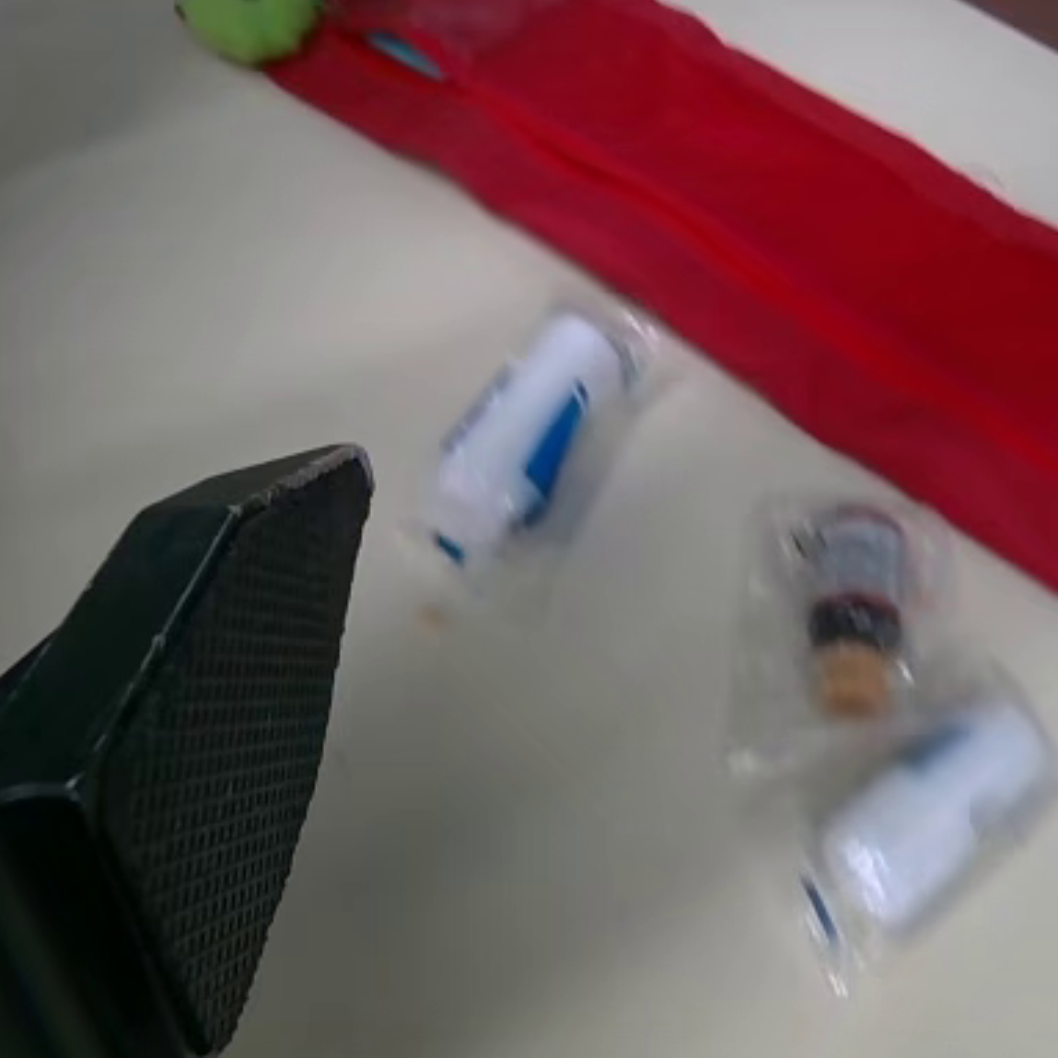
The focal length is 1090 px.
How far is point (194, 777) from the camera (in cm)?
6.5
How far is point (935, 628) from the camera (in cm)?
32.7
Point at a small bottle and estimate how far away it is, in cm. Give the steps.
Location: (857, 564)
Opposite edges: (809, 615), (900, 609)
Apparent span = sqrt((900 - 809)^2 + (615 - 609)^2) = 91 px
Actual span: about 2.7 cm
Distance from the camera = focal length * actual span / apparent span = 1090 * 2.7 / 91 = 32.3 cm
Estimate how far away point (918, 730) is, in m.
0.298
